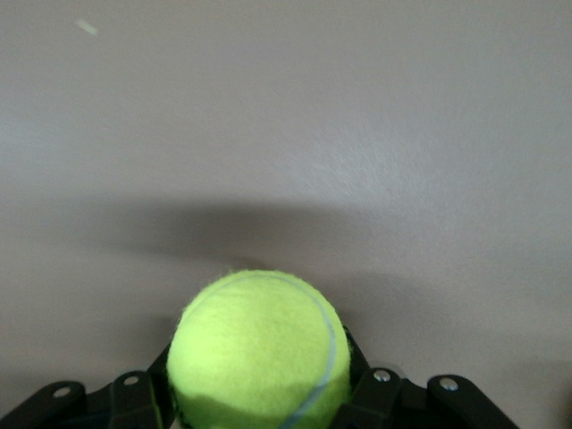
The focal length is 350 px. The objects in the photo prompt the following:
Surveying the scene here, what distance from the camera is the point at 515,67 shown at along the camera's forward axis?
185mm

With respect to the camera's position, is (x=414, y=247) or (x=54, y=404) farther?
(x=414, y=247)

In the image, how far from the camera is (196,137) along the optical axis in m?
0.195

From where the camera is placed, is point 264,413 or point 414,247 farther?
point 414,247

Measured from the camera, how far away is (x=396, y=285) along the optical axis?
194 mm

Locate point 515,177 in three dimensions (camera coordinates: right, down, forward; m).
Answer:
(0.124, -0.021, 0.188)

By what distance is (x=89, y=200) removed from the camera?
19.9 centimetres

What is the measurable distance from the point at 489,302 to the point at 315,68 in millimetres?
162

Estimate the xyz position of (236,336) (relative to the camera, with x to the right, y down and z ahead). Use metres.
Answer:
(-0.017, 0.039, 0.110)

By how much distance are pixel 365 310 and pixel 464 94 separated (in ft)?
0.429

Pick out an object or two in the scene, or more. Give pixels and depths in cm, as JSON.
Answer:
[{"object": "tennis ball", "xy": [259, 353], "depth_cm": 10.8}]

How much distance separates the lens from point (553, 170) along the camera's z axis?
0.612 ft

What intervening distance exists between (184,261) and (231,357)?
10.2cm

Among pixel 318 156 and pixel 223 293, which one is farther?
pixel 318 156

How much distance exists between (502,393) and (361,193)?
0.139m

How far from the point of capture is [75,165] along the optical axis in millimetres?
198

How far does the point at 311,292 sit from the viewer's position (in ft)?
0.435

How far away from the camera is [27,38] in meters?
0.196
